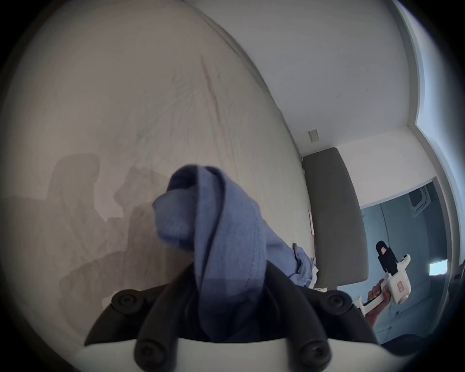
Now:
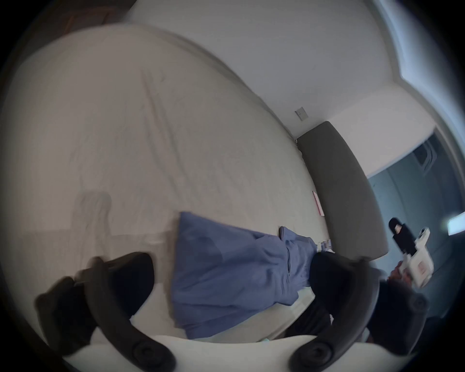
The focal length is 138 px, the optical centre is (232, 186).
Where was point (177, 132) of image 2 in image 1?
[226, 136]
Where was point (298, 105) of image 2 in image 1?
[312, 126]
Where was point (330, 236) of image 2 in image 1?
[316, 254]
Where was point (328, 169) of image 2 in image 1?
[325, 193]
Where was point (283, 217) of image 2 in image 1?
[286, 228]
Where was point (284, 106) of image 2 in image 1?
[299, 124]
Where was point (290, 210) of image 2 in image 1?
[291, 223]
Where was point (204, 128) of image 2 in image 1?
[243, 136]
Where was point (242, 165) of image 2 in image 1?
[266, 177]
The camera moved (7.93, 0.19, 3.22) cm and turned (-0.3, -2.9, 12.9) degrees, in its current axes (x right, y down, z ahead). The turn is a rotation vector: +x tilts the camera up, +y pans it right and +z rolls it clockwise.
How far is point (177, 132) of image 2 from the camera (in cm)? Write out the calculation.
Match in image 1: (226, 136)
Lens distortion: too large to triangulate
Estimated depth: about 22.6 cm
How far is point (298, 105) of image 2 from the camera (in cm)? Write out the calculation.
Match in image 1: (312, 126)
Lens distortion: too large to triangulate
Estimated depth: about 118.1 cm
